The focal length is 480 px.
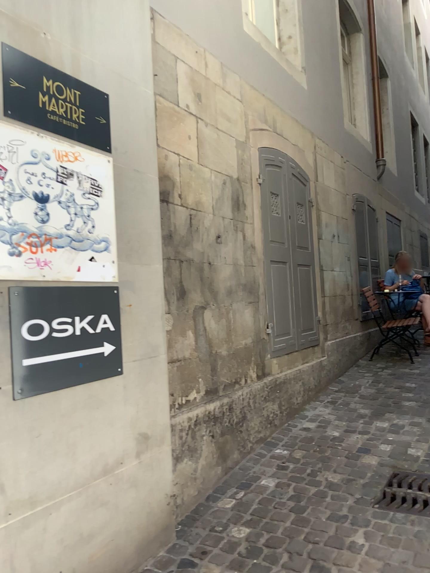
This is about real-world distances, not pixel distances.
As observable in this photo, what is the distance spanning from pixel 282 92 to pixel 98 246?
9.89ft

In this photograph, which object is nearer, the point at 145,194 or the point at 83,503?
the point at 83,503

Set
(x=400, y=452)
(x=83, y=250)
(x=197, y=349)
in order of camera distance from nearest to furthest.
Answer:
(x=83, y=250)
(x=197, y=349)
(x=400, y=452)

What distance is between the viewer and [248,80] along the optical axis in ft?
12.3

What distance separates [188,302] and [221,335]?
17.2 inches

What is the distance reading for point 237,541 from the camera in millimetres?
2309

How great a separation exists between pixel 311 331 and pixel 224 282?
158 cm

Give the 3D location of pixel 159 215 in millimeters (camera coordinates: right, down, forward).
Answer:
(-307, -377, 2566)

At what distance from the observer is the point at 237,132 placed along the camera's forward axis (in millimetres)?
3512

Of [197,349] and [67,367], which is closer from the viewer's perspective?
[67,367]

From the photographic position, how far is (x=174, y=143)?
111 inches

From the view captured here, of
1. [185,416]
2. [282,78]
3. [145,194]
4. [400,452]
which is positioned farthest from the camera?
[282,78]

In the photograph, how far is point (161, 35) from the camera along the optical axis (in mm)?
2730

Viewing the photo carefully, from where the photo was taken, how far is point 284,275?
160 inches

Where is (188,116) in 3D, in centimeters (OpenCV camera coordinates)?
(-17, -105, 297)

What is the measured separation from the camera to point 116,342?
214cm

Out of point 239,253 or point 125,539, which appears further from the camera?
point 239,253

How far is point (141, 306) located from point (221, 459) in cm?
127

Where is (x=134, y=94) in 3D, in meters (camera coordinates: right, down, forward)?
(-0.41, -0.95, 2.37)

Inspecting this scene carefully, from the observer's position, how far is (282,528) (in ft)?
7.82

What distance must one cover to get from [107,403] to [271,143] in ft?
9.05

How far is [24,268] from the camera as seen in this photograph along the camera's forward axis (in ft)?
5.72

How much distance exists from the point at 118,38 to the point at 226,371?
2039mm
